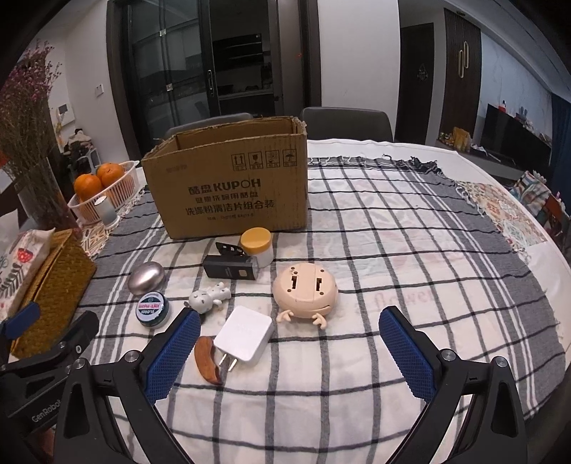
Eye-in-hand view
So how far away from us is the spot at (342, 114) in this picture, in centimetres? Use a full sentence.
The camera sees the spot at (342, 114) at a depth of 70.4cm.
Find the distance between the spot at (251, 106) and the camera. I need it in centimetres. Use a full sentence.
The spot at (251, 106) lies at roughly 279.6cm from the camera.
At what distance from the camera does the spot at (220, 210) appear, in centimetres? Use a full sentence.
From the lens, the spot at (220, 210) is about 30.2cm away.
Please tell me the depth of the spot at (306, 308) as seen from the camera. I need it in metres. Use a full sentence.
From where the picture was taken, the spot at (306, 308) is about 0.208m away.
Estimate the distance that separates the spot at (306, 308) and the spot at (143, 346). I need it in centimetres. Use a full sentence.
The Euclidean distance from the spot at (306, 308) to the spot at (143, 346) measures 20.2cm.
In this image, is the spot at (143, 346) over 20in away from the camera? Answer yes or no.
no
